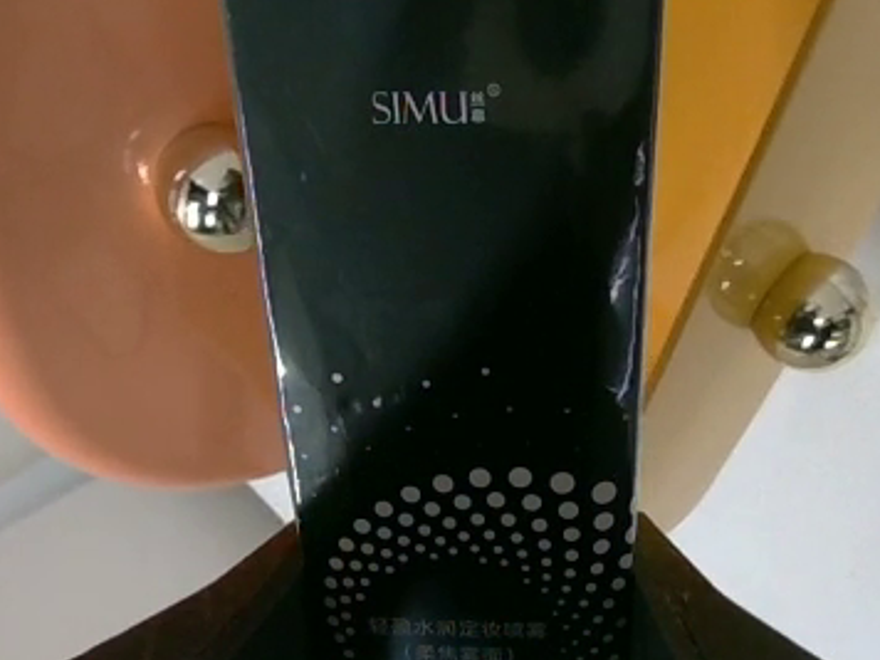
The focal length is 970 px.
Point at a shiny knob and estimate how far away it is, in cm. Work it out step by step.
Pixel: (201, 181)
Opposite edges: (190, 131), (213, 250)
Span in the image = √((213 - 190)² + (250 - 131)²) = 121 px
Physical span ≈ 2.0 cm
Depth = focal length · physical span / span in the image = 970 · 2.0 / 121 = 16.0 cm
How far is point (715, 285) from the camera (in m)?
0.18
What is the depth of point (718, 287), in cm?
17.8
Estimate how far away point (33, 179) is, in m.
0.15
